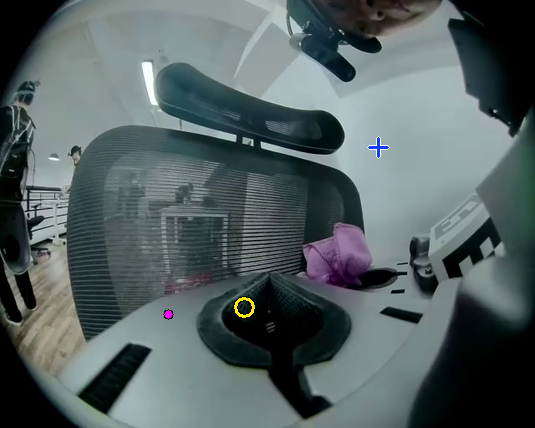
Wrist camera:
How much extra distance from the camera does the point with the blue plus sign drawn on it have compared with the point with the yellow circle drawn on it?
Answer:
8.8 inches
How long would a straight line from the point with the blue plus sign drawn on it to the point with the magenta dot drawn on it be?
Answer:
21.1 inches
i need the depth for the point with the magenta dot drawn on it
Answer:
1.7 inches
